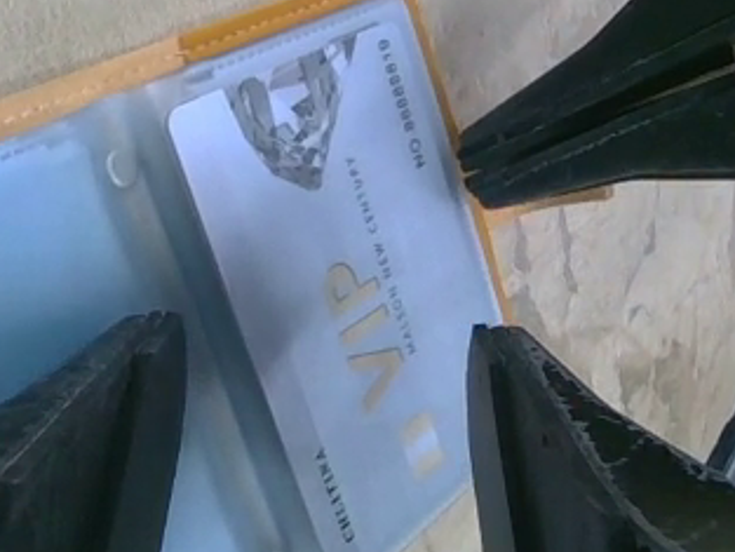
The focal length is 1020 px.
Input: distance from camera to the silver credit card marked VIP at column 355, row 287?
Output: About 17.9cm
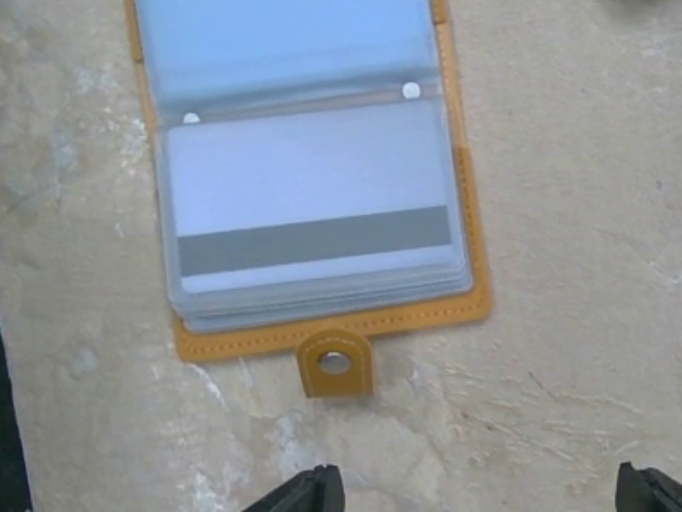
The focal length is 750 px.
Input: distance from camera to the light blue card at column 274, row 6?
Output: About 25.9cm
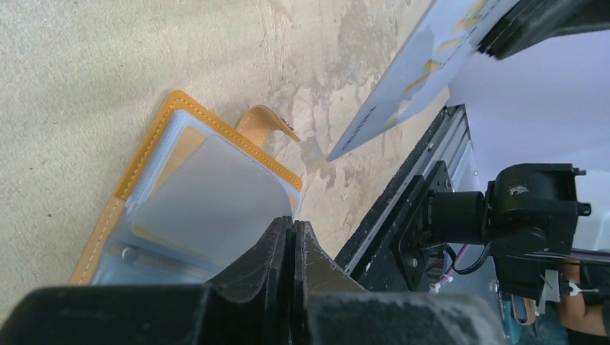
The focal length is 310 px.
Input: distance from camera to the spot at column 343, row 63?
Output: About 27.9cm
